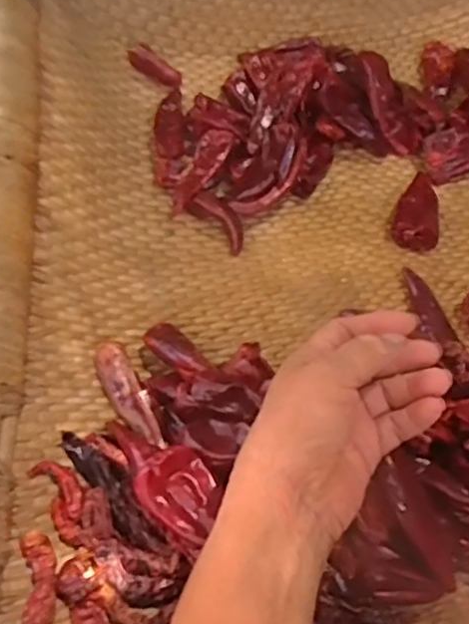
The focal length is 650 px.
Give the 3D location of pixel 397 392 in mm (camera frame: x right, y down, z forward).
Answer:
(90, 44, 350)

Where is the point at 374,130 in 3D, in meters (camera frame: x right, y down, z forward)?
(0.124, -0.161, 0.565)

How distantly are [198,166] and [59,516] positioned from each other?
294 millimetres

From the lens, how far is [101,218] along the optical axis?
510 millimetres

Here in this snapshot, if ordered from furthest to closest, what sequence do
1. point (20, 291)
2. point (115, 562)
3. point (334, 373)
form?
point (20, 291)
point (115, 562)
point (334, 373)

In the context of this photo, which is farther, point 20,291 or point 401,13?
point 401,13

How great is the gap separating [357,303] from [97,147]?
248mm

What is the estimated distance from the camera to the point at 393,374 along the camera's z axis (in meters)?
0.35

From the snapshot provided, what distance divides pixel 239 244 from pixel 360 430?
0.741 ft

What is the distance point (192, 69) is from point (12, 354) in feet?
1.18

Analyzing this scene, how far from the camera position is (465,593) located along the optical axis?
349 mm

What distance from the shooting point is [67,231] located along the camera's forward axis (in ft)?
1.56

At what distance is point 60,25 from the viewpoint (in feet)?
1.80

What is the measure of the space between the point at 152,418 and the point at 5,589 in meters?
0.13

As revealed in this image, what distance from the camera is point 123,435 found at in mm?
389

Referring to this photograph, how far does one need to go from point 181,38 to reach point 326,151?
183mm

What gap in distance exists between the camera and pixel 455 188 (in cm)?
57.5

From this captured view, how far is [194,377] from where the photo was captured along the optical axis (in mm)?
401

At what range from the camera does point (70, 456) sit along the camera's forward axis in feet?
1.27

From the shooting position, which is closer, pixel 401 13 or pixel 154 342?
pixel 154 342

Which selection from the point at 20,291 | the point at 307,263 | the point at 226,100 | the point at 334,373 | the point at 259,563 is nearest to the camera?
the point at 259,563

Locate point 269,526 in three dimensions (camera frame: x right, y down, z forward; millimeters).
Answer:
(15, 89, 267)

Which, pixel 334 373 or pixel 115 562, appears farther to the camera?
pixel 115 562
